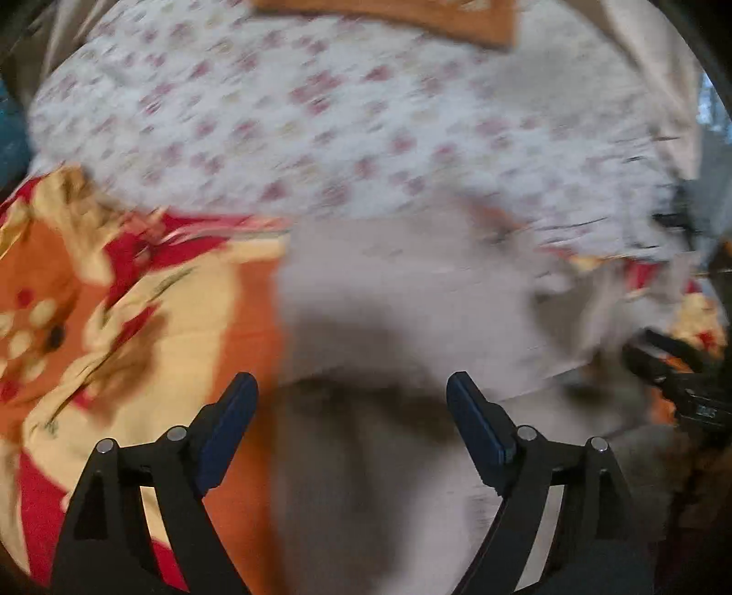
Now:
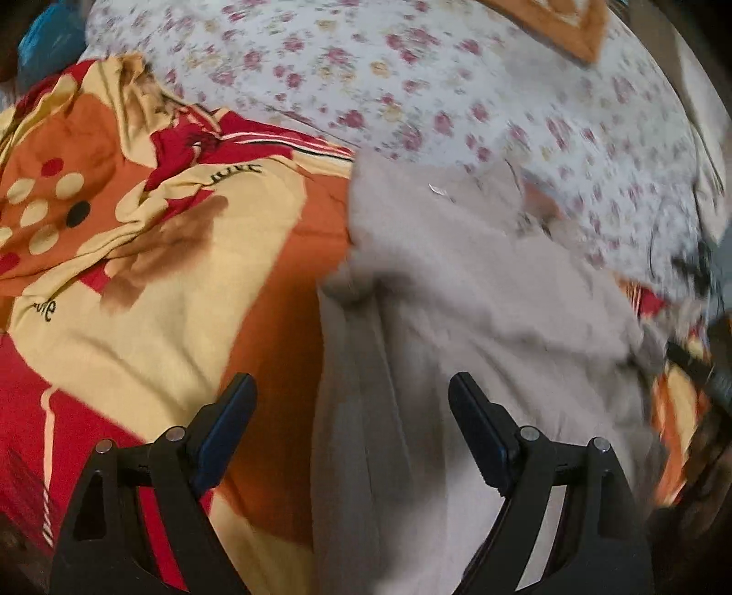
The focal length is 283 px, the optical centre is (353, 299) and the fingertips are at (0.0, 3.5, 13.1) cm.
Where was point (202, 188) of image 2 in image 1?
[149, 303]
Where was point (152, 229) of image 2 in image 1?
[115, 353]
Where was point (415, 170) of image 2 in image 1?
[348, 225]
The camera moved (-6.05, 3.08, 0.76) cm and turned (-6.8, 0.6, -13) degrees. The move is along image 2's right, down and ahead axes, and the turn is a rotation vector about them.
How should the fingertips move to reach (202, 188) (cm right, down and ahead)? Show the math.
Same point in image 1: (149, 303)
Lens distortion: too large to triangulate
Depth by eye ≈ 21.8 cm
Right of the camera ≈ -13.8 cm
Down from the camera ≈ -10.1 cm
From the fingertips = (right, down, depth) - fingertips = (-13.8, -10.1, 21.8) - (0.0, 3.5, 13.1) = (-13.8, -13.6, 8.7) cm
Is that point where the fingertips would close? no
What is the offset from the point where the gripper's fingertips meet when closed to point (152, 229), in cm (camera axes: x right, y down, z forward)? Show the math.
Same point in image 1: (115, 353)
Lens distortion: too large to triangulate
Depth by eye ≈ 17.0 cm
Right of the camera ≈ -15.2 cm
Down from the camera ≈ -5.3 cm
From the fingertips = (right, down, depth) - fingertips = (-15.2, -5.3, 17.0) - (0.0, 3.5, 13.1) = (-15.2, -8.8, 3.9) cm
Is that point where the fingertips would close? no
